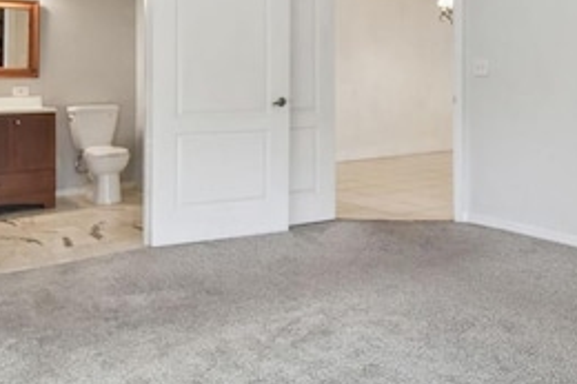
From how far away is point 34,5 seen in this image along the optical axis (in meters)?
5.95

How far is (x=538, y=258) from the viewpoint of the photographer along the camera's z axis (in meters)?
3.64

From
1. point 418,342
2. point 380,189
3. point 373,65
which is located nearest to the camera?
point 418,342

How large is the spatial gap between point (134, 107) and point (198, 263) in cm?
298

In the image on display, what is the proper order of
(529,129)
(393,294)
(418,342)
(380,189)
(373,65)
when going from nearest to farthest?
(418,342) < (393,294) < (529,129) < (380,189) < (373,65)

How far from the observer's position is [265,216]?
4536 millimetres

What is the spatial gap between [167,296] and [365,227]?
1672mm

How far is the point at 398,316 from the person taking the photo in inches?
114

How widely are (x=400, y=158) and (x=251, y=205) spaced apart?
419 centimetres

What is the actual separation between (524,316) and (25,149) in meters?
4.20

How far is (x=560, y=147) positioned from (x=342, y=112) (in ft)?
14.2

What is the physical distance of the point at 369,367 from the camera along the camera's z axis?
241 cm

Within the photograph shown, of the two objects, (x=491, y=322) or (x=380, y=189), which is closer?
(x=491, y=322)

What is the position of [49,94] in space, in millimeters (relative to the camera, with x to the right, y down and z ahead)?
(-2048, -905, 6176)

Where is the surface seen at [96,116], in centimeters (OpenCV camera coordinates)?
(-160, -69, 596)

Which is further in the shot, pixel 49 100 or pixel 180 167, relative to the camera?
pixel 49 100

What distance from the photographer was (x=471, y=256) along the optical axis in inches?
148

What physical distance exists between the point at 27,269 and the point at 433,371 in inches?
98.7

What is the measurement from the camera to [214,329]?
2.89m

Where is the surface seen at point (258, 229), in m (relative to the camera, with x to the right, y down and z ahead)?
(-0.17, 0.23, 4.52)

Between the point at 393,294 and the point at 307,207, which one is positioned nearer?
the point at 393,294

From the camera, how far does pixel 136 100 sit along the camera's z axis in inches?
253

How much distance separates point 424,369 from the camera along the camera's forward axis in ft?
7.73
